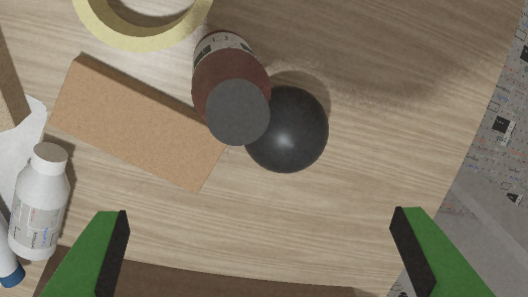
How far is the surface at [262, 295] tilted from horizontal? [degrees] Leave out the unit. 90
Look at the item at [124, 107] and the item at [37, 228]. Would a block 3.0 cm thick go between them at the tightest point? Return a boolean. False
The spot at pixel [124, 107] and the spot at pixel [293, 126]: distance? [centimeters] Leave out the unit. 12.8
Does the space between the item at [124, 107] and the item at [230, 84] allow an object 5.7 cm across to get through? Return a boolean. False
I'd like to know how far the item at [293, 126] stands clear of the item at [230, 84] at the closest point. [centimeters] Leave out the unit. 1.0
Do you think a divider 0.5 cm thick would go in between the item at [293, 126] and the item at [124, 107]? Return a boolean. True
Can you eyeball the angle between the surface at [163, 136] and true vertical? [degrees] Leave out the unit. 90
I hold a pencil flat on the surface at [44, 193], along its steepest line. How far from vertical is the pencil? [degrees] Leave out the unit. 56
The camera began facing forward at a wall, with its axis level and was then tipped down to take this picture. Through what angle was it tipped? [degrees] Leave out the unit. 63
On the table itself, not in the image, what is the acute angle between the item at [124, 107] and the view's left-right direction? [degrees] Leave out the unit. 32
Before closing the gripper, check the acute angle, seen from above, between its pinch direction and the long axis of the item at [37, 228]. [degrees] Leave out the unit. 66
